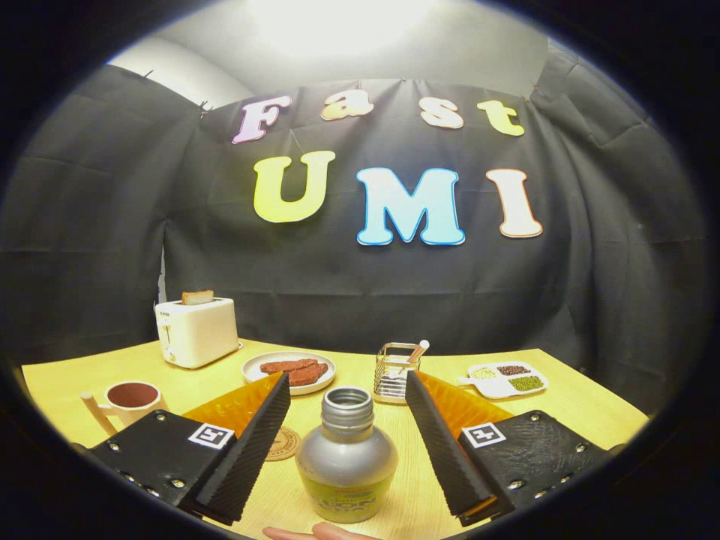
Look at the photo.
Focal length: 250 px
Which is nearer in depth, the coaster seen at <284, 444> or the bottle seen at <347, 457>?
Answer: The bottle, I think.
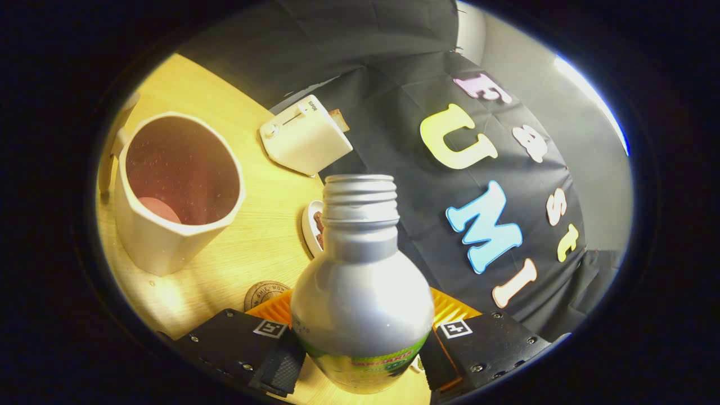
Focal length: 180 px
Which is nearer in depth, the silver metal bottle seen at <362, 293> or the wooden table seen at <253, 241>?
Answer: The silver metal bottle, I think.
